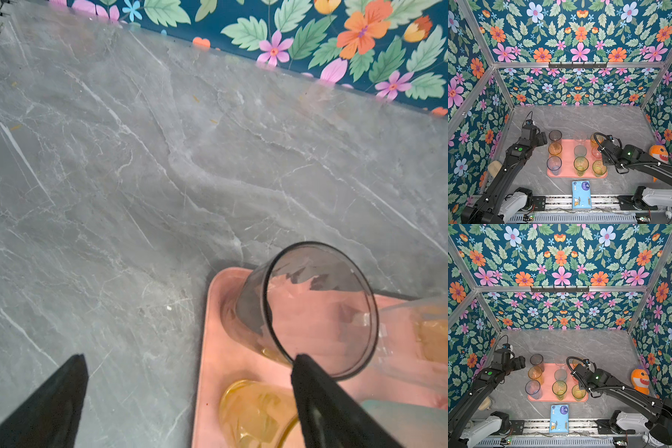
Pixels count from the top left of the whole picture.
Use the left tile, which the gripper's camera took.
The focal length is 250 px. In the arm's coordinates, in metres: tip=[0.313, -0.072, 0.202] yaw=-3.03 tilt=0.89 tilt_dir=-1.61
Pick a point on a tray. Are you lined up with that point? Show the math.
Tray: pixel (207, 365)
Where the gripper would land if lowered straight down: (157, 353)
Error right in the image ≈ 0.054 m
Error up in the image ≈ -0.012 m
Image right, in the arm's axes = (cos(yaw), sin(yaw)) = (cos(-3.03), sin(-3.03)) = (-0.994, -0.111)
Image up, in the arm's axes = (-sin(yaw), cos(yaw)) = (0.111, -0.994)
Move = error right · image right + error up · image up = 0.054 · (-0.994, -0.111) + (-0.012) · (0.111, -0.994) = (-0.055, 0.006) m
Target = tip + move = (0.313, -0.072) + (-0.055, 0.006) = (0.258, -0.066) m
Distance to move = √((-0.055)² + 0.006²) = 0.055 m
Lined up (within 0.02 m)? 0.055 ≥ 0.02, so no
